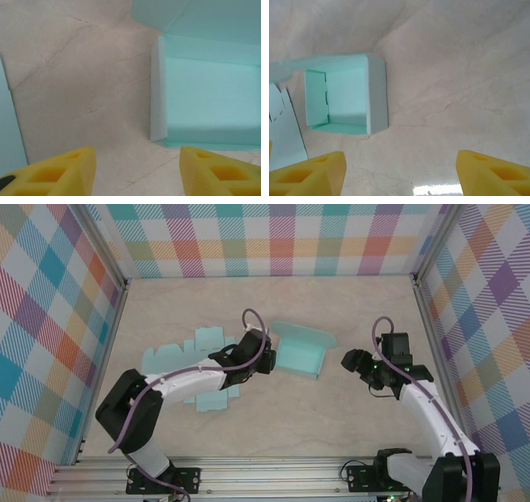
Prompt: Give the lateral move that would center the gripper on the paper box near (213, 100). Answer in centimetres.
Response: 8.8 to the right

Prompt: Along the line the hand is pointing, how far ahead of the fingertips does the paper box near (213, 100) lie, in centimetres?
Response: 11.4

